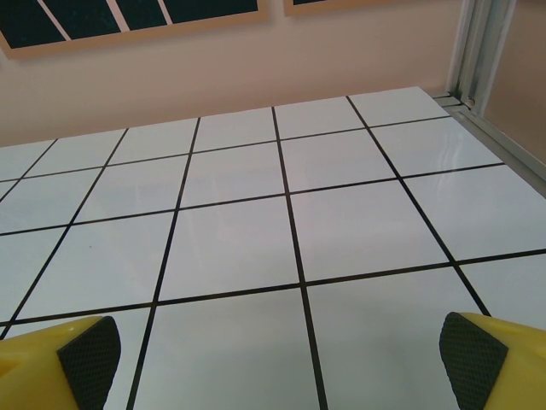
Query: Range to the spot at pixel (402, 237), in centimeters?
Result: 24.6
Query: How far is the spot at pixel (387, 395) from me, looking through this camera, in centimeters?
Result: 16.6
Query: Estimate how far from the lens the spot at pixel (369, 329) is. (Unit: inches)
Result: 7.6
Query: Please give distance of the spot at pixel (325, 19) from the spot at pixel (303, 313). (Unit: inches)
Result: 14.3
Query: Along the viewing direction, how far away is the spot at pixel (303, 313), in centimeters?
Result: 20.8
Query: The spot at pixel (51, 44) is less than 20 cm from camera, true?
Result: no
